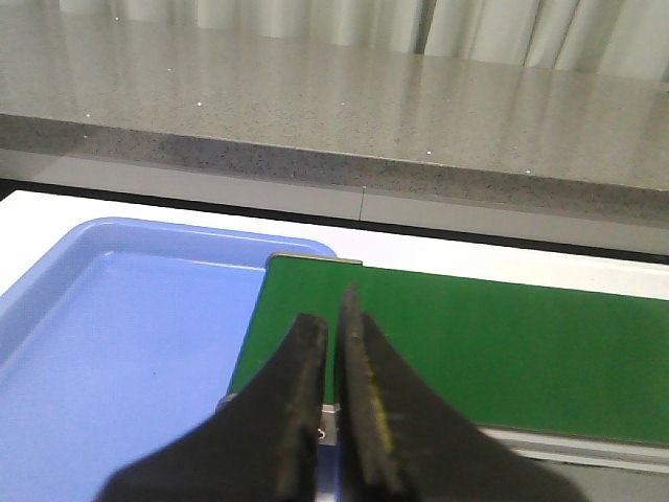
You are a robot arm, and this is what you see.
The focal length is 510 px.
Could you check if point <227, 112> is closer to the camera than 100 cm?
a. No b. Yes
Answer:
b. Yes
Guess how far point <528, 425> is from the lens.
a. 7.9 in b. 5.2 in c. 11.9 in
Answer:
c. 11.9 in
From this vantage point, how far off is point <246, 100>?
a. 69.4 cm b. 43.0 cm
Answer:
a. 69.4 cm
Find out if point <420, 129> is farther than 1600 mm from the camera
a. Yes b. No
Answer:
b. No
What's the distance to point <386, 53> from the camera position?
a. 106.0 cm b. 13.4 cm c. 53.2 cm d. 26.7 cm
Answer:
a. 106.0 cm
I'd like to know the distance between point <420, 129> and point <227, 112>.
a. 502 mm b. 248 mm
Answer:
b. 248 mm
